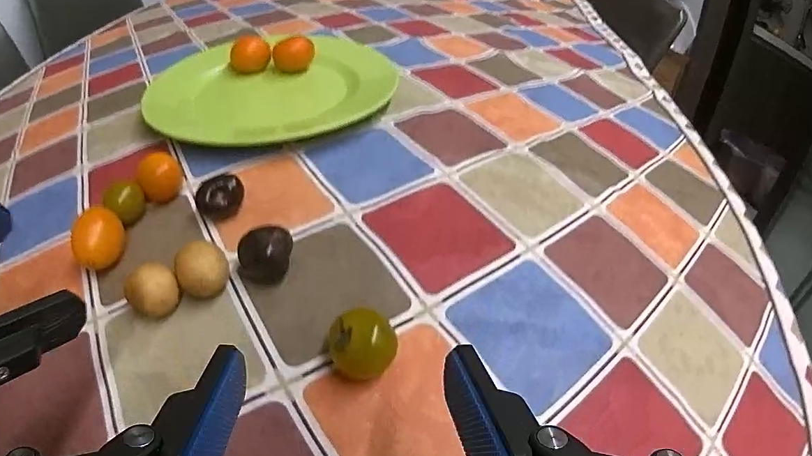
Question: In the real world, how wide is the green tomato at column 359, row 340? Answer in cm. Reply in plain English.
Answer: The width of the green tomato at column 359, row 340 is 2.7 centimetres.

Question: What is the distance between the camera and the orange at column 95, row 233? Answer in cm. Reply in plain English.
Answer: From the lens, the orange at column 95, row 233 is about 20.3 centimetres away.

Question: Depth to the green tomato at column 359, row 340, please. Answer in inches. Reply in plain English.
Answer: The green tomato at column 359, row 340 sits 6.4 inches from the camera.

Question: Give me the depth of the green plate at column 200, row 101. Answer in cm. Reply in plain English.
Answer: The green plate at column 200, row 101 sits 34.8 centimetres from the camera.

